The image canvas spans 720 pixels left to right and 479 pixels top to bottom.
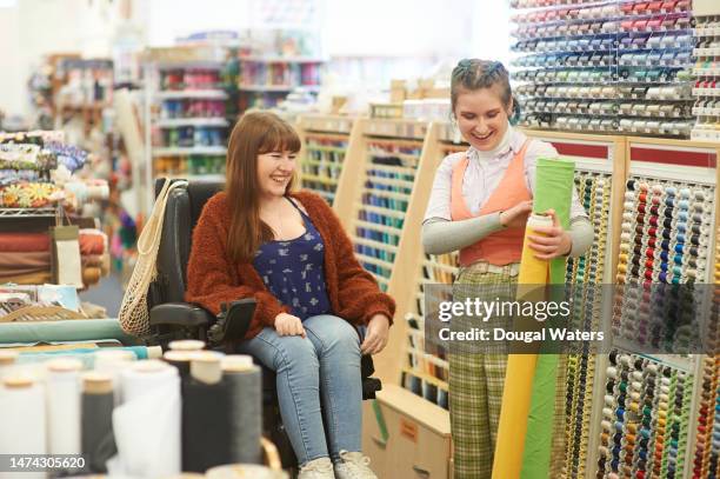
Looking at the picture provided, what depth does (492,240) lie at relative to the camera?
341 centimetres

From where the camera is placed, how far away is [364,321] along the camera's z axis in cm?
386

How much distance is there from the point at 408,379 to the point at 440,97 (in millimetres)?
1491

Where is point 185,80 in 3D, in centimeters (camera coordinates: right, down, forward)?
(-152, -138, 977)

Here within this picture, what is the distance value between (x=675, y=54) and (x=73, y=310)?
2425 millimetres

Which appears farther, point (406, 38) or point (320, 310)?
point (406, 38)

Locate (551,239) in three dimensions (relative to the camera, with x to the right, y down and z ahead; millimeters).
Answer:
(520, 0, 3049)

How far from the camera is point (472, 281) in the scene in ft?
11.3

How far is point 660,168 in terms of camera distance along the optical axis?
3.72m

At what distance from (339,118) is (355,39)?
5172 millimetres

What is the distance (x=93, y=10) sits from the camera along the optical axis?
1833 cm

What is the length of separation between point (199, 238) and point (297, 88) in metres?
5.01

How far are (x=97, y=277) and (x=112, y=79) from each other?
7814 millimetres

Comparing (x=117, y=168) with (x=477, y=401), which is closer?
(x=477, y=401)

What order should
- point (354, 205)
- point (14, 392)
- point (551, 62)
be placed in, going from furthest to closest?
point (354, 205)
point (551, 62)
point (14, 392)

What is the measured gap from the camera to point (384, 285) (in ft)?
19.0

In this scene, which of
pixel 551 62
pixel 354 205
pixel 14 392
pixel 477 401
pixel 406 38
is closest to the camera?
pixel 14 392

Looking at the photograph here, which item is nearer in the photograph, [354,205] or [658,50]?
[658,50]

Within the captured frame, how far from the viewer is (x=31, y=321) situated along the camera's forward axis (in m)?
3.91

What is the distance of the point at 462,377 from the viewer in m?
3.47

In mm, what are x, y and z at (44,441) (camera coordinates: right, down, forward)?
(-602, 386, 2137)

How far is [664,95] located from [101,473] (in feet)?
8.12

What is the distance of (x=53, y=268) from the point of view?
5.09 meters
